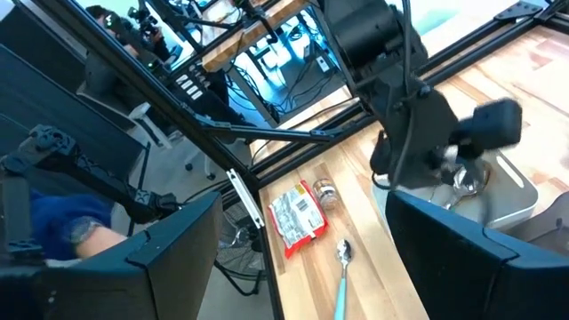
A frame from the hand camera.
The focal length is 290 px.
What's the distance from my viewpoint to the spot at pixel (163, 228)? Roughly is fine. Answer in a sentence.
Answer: The depth of the spot at pixel (163, 228) is 8 cm.
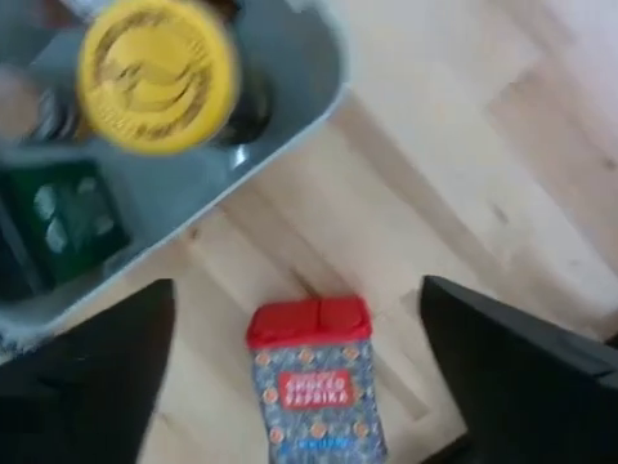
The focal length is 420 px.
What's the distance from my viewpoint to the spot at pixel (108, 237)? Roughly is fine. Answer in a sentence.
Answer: The depth of the spot at pixel (108, 237) is 22 cm.
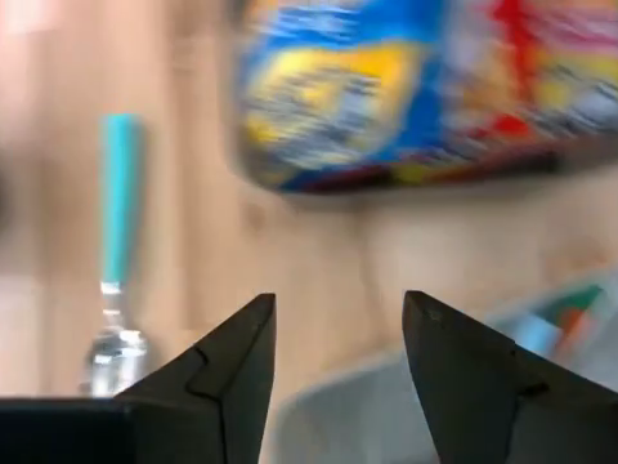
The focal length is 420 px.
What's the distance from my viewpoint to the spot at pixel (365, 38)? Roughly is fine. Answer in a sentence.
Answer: The depth of the spot at pixel (365, 38) is 15 cm.
